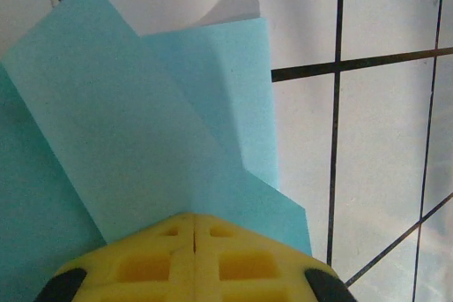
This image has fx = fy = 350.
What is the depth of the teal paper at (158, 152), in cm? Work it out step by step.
Actual span ≈ 3.4 cm
Edge pixels: (91, 215), (198, 115)
Span in the image = √((198 − 91)² + (215 − 115)²) = 146 px
Depth = focal length × actual span ÷ span in the image = 350 × 3.4 ÷ 146 = 8.2 cm
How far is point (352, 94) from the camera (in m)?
0.14
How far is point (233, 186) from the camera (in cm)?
9.9
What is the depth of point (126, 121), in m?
0.08
